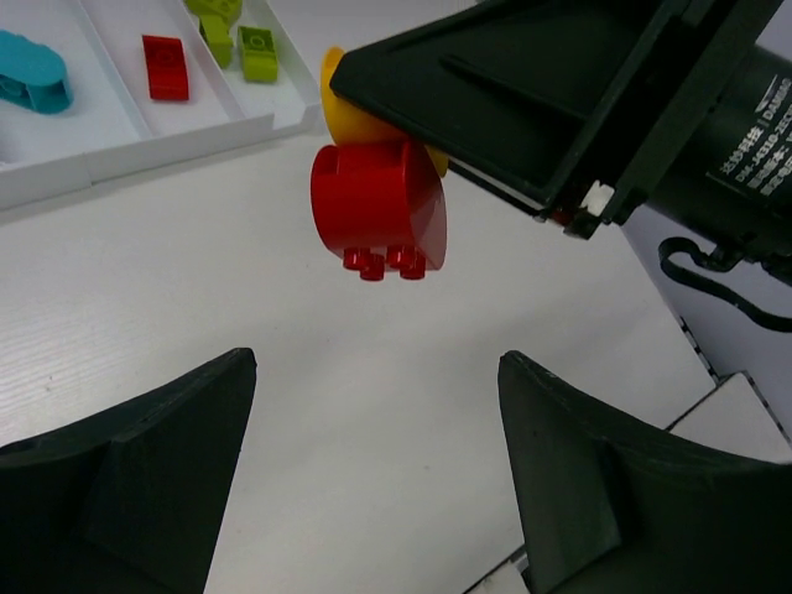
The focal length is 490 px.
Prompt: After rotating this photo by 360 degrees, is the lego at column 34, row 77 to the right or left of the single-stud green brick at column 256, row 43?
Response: left

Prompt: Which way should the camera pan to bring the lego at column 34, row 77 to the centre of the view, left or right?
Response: left

